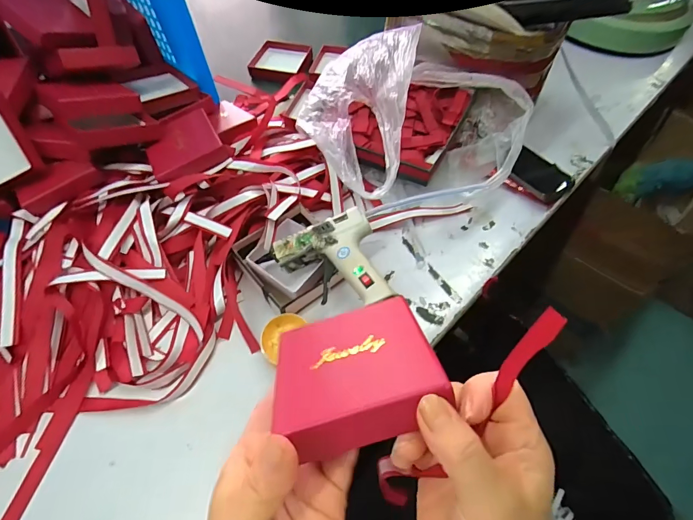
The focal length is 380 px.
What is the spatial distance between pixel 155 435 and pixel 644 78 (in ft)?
3.030

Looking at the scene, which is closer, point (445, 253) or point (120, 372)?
point (120, 372)

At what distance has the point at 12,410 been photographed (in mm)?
365

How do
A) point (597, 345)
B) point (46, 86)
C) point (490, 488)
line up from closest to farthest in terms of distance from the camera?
point (490, 488)
point (46, 86)
point (597, 345)

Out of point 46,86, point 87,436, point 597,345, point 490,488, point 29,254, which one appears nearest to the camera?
point 490,488

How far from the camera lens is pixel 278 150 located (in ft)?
1.670

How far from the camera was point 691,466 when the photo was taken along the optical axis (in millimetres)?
1127

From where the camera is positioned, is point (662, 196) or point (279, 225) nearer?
point (279, 225)

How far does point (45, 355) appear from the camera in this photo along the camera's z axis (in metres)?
0.389

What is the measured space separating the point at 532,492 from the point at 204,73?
1.957 ft

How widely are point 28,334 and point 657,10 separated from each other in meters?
1.117

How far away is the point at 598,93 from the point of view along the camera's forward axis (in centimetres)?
66.0

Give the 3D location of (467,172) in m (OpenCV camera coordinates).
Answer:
(0.158, -0.114, 0.491)

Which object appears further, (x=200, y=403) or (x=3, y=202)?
(x=3, y=202)

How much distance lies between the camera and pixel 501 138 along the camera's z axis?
1.547ft

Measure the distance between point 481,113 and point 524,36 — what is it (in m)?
0.104

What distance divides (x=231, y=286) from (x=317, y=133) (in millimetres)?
206

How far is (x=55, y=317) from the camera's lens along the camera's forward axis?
39.8cm

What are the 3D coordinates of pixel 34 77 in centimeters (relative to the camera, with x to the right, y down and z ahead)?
(-38.0, -22.2, 46.1)

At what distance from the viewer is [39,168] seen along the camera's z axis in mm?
436

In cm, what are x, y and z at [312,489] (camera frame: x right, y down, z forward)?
(-1.8, 12.0, 19.9)

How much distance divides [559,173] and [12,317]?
27.69 inches

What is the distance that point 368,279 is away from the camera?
0.379 m
